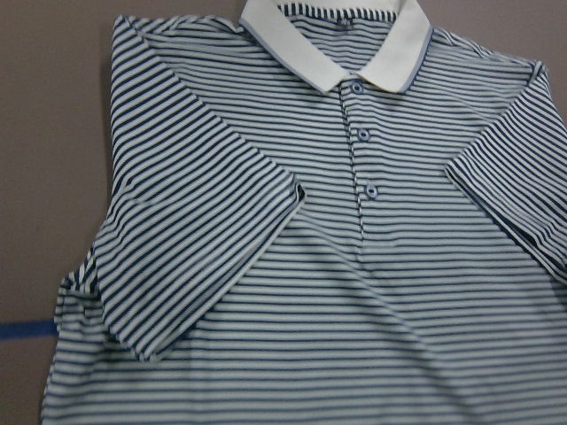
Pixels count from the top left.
Is the distance from the camera to the point at 553,64 greater than the distance to the point at 315,273? Write 1 for yes and 0 for no.
Answer: 1
I'd like to know which is nearer the camera: the point at 407,117 or the point at 126,56.
Answer: point at 126,56
Is the gap between the camera and the point at 356,269 smaller than 700mm? Write 1 for yes and 0 for no.
Answer: 1
Work out how far the point at 472,291 is from the camera's viewpoint. In mm, please. Just the number.
Answer: 314
Camera distance of the point at 474,255 in mm? Just the number.
Answer: 326
How much distance lies between the point at 315,273 and the point at 553,64, point to point in mm? Just the number.
Answer: 356
How far is it from the point at 407,117 over to the point at 474,255 in mm? Just the number.
Answer: 131
